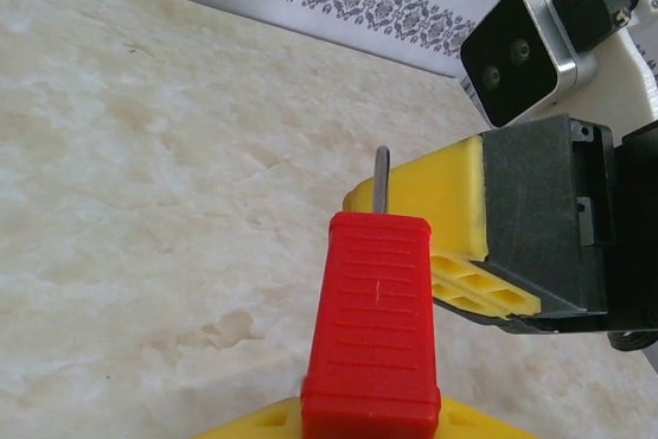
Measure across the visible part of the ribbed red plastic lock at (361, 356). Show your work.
Real span ≈ 2.0 cm
Edge pixels: (309, 359), (434, 354)
Span in pixels = √((434 - 309)² + (359 - 354)²) = 125 px
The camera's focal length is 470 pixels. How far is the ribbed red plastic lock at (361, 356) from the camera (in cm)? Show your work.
Distance = focal length · real span / span in pixels = 470 · 2.0 / 125 = 7.5 cm
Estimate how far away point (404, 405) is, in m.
0.07
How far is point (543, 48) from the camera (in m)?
0.17
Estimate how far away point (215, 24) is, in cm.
55.3
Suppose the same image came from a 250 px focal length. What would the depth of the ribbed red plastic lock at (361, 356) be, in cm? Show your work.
Distance = focal length · real span / span in pixels = 250 · 2.0 / 125 = 4.0 cm
